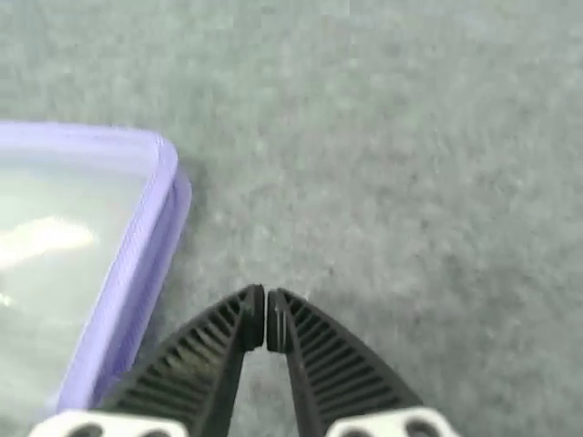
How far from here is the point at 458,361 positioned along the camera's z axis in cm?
16.3

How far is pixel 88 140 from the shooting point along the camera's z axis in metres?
0.210

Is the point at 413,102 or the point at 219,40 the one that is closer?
the point at 413,102

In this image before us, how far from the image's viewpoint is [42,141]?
0.712 feet

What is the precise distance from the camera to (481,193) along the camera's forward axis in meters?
0.207

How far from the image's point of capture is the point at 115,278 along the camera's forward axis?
15.3 centimetres

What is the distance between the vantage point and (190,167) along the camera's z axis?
0.711 ft

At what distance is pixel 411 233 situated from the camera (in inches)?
7.66

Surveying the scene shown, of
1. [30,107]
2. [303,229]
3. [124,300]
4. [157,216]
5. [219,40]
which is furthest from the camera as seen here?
[219,40]

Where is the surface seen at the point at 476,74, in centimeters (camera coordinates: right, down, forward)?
(10.9, -8.9, 25.4)

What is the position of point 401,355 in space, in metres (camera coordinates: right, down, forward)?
(0.041, 0.055, 0.165)

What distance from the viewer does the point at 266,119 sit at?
23.5cm

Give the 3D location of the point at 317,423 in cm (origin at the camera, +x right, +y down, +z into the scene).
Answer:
(0.3, 3.8, 7.7)

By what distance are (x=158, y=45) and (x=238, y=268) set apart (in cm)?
17.5

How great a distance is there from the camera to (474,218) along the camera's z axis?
19.9cm

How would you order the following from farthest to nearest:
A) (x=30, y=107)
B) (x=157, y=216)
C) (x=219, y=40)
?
(x=219, y=40) > (x=30, y=107) > (x=157, y=216)

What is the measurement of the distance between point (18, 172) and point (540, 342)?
260 mm

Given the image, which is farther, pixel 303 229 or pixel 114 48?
pixel 114 48

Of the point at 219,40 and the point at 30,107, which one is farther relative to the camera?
the point at 219,40

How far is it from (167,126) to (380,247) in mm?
137

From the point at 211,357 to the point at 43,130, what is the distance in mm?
179

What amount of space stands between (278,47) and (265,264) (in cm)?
15.7
